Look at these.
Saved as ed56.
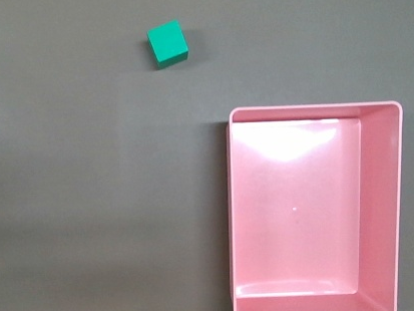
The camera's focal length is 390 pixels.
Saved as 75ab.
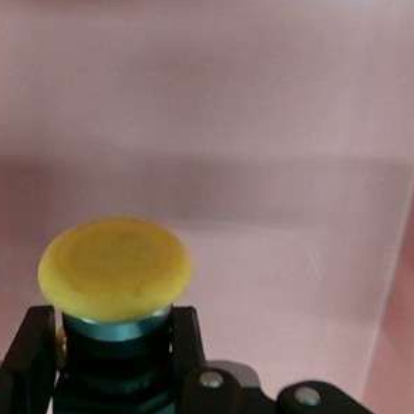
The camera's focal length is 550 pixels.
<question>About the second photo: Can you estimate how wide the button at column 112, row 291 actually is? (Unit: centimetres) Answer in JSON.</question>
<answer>{"result_cm": 4.0}</answer>
